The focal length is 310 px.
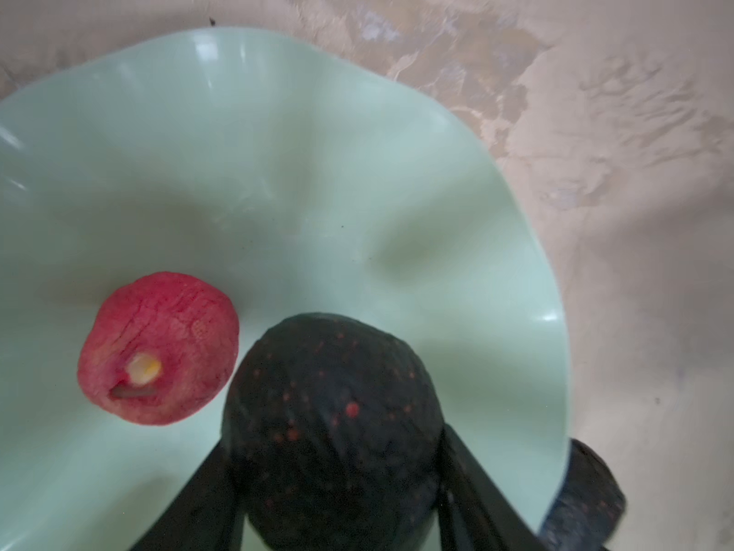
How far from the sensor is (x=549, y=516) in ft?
0.462

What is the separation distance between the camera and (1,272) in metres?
0.090

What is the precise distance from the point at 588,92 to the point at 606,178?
0.152 ft

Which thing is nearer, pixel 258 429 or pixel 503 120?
pixel 258 429

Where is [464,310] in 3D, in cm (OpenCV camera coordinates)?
(4.3, 1.5, 14.4)

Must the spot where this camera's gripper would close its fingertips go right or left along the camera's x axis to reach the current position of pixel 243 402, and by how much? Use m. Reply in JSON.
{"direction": "left", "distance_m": 0.020}

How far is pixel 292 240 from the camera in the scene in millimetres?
153

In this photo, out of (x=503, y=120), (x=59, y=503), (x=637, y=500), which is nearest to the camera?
(x=59, y=503)

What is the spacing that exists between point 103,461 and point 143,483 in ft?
0.066

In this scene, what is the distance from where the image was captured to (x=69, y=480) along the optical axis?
0.370ft

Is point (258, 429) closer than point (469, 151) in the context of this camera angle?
Yes

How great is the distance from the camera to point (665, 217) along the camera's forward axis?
7.89 inches

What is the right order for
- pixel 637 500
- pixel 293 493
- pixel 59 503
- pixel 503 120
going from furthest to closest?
pixel 637 500
pixel 503 120
pixel 59 503
pixel 293 493

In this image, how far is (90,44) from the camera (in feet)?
0.432

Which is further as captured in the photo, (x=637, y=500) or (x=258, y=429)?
(x=637, y=500)

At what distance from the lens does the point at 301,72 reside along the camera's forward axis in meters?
0.098

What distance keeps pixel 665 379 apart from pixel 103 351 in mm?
298

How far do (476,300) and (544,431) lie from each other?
5.0 cm

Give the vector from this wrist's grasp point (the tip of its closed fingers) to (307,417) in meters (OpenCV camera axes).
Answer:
(-0.004, -0.020, -0.029)

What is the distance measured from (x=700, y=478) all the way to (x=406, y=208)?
259 millimetres

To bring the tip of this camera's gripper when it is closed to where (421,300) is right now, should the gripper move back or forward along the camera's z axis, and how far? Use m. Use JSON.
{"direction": "forward", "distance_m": 0.060}

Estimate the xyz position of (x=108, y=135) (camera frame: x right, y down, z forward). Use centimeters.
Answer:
(-8.4, -4.2, 9.1)

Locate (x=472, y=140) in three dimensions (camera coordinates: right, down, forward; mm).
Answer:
(37, -45, 112)

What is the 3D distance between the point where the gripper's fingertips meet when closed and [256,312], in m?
0.081

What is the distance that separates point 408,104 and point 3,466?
0.180 meters

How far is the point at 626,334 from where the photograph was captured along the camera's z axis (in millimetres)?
202

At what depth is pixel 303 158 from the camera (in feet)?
0.401
